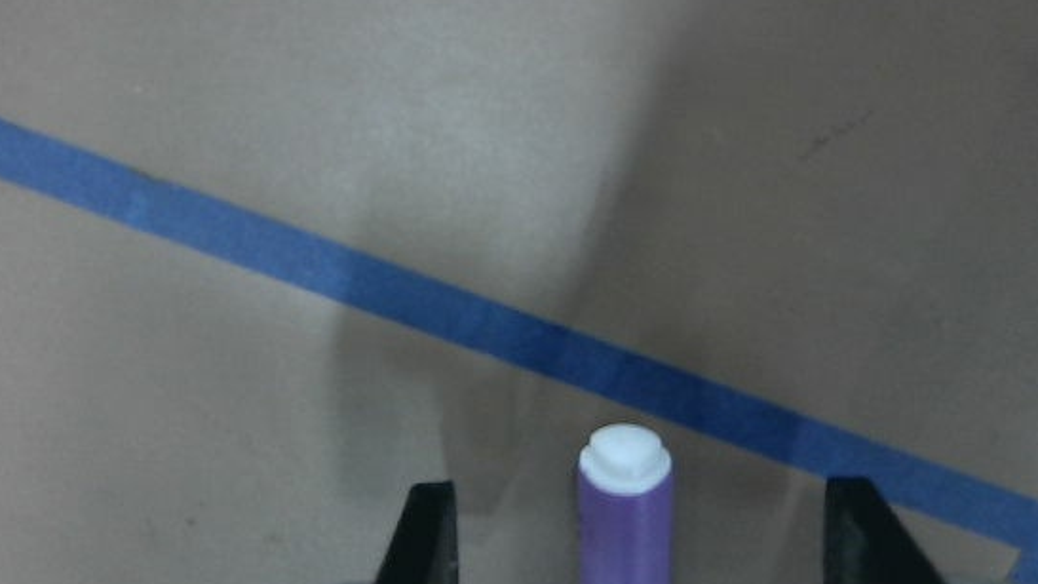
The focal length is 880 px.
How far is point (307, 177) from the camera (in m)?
0.14
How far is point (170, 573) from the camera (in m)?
0.17
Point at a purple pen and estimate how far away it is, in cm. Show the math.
Pixel: (626, 482)
Endpoints: (582, 541), (670, 541)
Size in the image = 670 - 582 = 88 px
Real size ~ 1.5 cm
Distance = focal length * real size / size in the image = 880 * 1.5 / 88 = 15.0 cm
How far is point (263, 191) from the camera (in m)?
0.14
